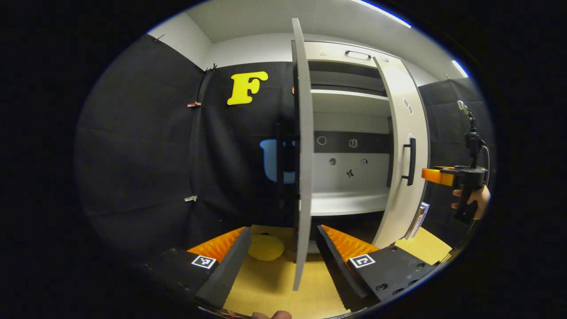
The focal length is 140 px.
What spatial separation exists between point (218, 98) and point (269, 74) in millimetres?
394

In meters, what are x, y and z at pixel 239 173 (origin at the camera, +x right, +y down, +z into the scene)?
(-0.264, 0.085, 0.835)

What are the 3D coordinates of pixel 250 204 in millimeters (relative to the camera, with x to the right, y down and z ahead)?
(-208, 304, 841)

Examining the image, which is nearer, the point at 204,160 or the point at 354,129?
the point at 354,129

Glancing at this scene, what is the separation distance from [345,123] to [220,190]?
0.85 m

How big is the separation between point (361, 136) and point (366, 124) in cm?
7.9

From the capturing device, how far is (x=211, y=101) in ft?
2.68

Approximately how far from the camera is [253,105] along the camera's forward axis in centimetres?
80.0

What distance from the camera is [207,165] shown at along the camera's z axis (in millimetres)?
845

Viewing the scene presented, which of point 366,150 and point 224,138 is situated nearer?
point 366,150

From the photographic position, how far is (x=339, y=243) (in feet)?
0.31

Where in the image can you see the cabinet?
(350, 203)

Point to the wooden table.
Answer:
(265, 288)

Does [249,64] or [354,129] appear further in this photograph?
[249,64]

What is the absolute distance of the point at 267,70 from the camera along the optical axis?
2.543ft

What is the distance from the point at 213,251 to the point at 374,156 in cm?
69.7

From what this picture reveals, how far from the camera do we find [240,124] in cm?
81.5

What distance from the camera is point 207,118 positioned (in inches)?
32.49

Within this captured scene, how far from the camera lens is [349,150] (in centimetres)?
57.8

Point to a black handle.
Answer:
[412,160]
